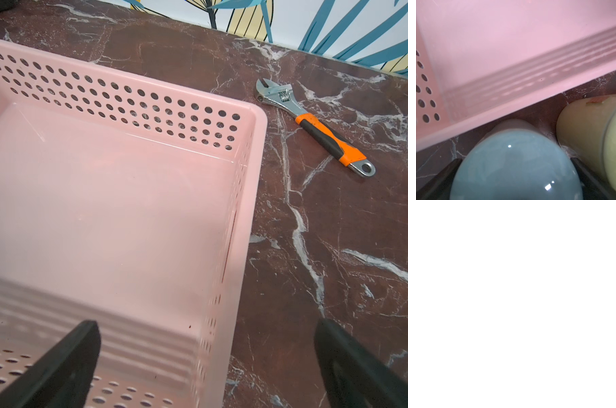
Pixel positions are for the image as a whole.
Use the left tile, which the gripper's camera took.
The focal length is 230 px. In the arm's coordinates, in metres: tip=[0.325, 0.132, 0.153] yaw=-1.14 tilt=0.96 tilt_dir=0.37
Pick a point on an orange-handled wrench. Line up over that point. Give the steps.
Orange-handled wrench: pixel (317, 131)
Where the gripper would land: (194, 332)
Gap right in the image ≈ 0.162 m
Gap up in the image ≈ 0.229 m
Image right, in the arm's axes = (cos(yaw), sin(yaw)) = (cos(-1.14), sin(-1.14)) = (0.418, -0.909)
Image up, in the arm's axes = (-sin(yaw), cos(yaw)) = (0.909, 0.418)
Move = gap right × image right + gap up × image up = 0.162 × (0.418, -0.909) + 0.229 × (0.909, 0.418) = (0.276, -0.052) m
Target = tip + move = (0.325, 0.132) + (0.276, -0.052) = (0.601, 0.080) m
Distance to move = √(0.276² + (-0.052)²) = 0.281 m
Lined up already (within 0.02 m)? 0.281 ≥ 0.02, so no
